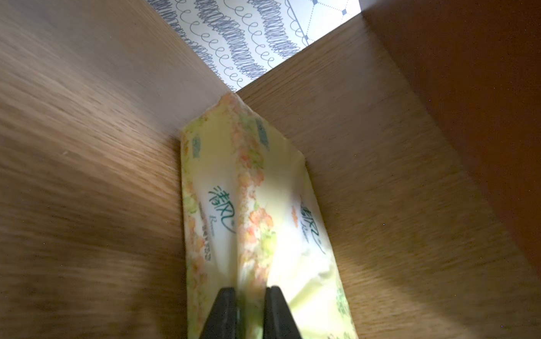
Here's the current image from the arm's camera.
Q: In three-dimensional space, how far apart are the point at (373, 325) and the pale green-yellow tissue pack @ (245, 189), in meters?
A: about 0.111 m
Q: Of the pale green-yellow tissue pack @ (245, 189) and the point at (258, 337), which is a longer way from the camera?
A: the pale green-yellow tissue pack @ (245, 189)
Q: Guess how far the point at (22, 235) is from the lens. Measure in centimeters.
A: about 7.1 cm
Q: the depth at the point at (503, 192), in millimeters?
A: about 130 mm
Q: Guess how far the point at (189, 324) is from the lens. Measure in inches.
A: about 4.2 in
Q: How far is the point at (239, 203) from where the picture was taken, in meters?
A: about 0.109 m
